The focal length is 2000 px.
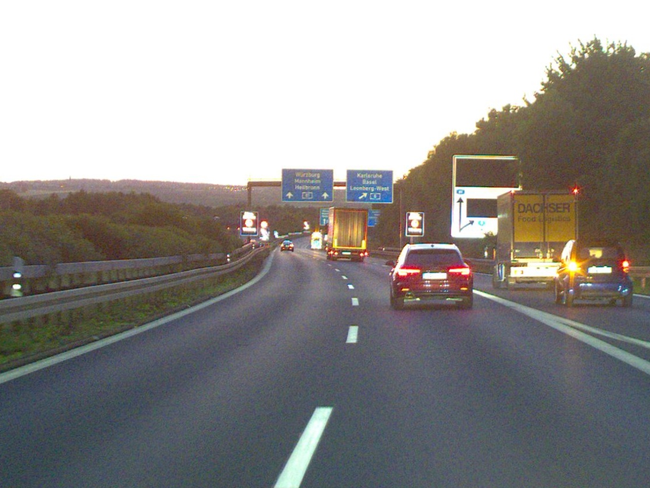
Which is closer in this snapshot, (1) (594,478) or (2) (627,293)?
(1) (594,478)

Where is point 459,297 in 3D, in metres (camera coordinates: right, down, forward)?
(2.88, 1.14, 42.89)

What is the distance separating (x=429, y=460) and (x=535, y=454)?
873 millimetres

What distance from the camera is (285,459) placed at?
1404 cm

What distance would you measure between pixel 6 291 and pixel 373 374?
283 inches

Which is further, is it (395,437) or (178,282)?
(178,282)

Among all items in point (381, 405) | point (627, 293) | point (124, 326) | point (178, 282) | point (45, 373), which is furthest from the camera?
point (178, 282)

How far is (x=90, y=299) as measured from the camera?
32973mm

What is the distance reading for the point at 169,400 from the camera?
19.2m

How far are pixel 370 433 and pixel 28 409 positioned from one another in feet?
12.7

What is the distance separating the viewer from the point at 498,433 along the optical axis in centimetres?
1578

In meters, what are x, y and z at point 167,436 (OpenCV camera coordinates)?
(-1.23, 1.48, 15.62)

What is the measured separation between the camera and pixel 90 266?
34.2 m

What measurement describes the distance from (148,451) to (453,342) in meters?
15.9

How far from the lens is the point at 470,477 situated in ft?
42.4

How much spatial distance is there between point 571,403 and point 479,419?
1619 mm

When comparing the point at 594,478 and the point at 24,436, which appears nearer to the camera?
the point at 594,478

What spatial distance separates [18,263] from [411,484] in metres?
16.2

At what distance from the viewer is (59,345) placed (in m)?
28.2

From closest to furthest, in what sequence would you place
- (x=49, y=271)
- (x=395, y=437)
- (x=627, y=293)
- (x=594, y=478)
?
(x=594, y=478) → (x=395, y=437) → (x=49, y=271) → (x=627, y=293)

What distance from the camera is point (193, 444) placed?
49.1 feet

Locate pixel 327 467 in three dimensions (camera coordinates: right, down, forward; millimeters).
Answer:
(16, 1504, 13565)

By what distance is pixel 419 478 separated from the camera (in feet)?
41.9
